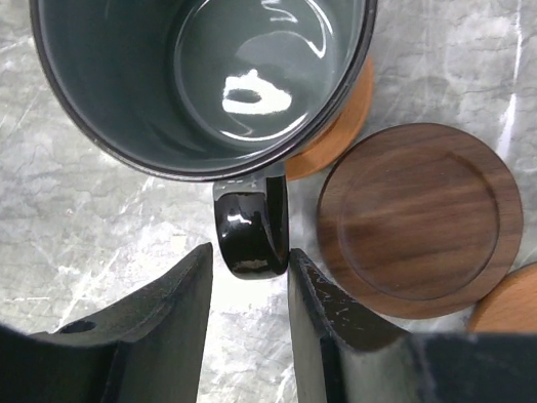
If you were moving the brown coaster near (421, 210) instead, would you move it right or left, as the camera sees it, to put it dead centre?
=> left
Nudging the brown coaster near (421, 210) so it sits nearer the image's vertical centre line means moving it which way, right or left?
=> left
